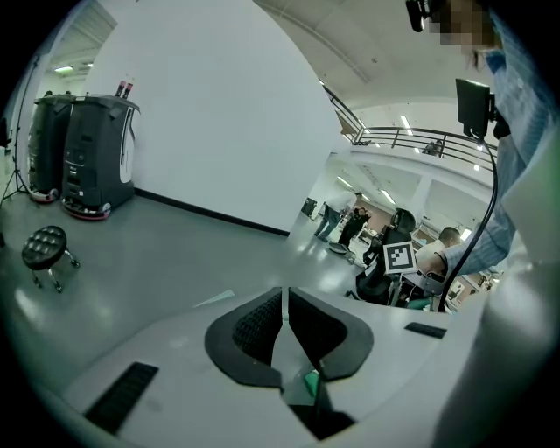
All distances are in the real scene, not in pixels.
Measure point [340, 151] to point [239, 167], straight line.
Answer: 11.0 feet
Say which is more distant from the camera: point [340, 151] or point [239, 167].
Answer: Point [340, 151]
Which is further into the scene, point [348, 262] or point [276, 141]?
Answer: Point [348, 262]
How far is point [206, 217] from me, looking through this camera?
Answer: 5.4 feet
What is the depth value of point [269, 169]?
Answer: 5.5 feet
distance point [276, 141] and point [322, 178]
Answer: 12.6 feet
